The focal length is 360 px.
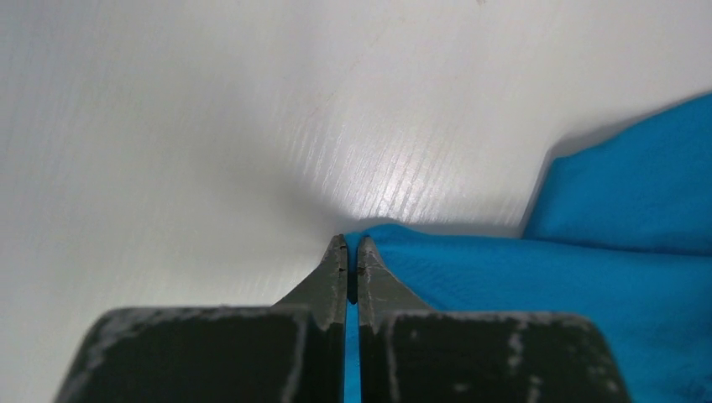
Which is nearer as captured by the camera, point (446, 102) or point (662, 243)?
point (446, 102)

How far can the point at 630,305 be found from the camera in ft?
0.60

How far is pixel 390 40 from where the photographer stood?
137mm

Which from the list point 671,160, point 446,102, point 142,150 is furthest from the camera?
point 671,160

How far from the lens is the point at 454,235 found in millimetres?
156

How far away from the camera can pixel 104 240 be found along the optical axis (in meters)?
0.13

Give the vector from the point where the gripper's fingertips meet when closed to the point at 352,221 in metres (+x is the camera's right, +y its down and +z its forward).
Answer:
(-0.001, -0.011, 0.004)

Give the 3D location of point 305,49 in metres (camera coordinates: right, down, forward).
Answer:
(-0.020, -0.055, 0.131)

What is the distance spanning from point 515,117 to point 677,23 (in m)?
0.09

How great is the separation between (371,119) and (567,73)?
9.1 cm

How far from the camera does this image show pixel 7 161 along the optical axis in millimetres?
120

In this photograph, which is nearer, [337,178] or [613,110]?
[337,178]

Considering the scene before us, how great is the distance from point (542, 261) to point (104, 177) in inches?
7.11

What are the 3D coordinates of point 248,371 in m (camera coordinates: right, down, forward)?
(-0.010, 0.015, 0.031)

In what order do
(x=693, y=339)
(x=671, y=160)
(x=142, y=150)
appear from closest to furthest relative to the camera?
(x=142, y=150)
(x=671, y=160)
(x=693, y=339)

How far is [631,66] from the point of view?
16.5 centimetres

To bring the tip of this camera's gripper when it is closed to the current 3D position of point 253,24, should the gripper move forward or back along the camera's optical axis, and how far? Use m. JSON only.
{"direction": "back", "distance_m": 0.024}

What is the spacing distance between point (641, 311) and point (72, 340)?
10.34 inches

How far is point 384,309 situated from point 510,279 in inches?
4.20

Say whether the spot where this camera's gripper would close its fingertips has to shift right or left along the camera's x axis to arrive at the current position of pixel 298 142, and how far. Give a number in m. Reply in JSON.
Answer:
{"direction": "left", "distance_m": 0.022}

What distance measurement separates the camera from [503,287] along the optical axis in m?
0.16

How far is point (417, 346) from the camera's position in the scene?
0.03m

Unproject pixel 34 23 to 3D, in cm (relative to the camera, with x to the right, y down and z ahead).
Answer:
(-10.1, -5.5, 11.2)

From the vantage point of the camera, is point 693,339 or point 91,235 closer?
point 91,235

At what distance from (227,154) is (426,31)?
0.09 meters

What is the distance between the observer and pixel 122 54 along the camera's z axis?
0.12m

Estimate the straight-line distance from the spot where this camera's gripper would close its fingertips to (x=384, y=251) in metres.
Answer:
0.01
